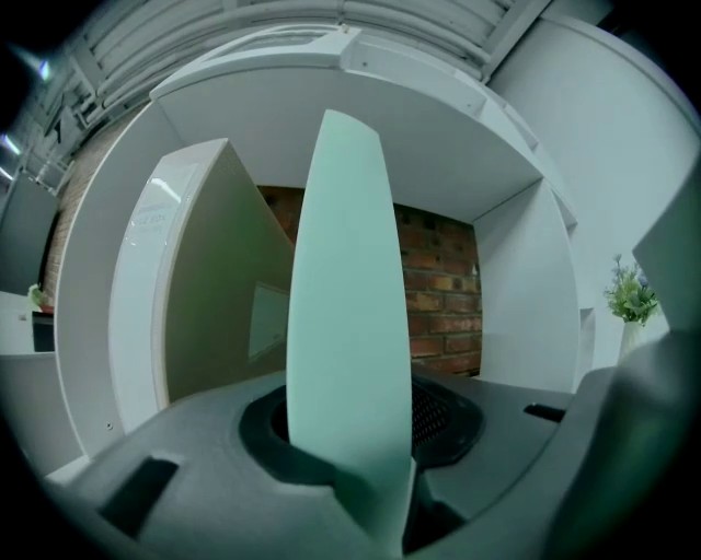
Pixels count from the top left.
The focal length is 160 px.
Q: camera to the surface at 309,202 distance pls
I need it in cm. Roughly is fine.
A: 6cm
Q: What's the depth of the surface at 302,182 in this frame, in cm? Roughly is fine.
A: 31cm
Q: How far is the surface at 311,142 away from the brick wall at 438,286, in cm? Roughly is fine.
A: 44cm
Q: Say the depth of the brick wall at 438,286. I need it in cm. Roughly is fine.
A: 43cm
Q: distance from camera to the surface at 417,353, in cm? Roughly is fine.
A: 38cm
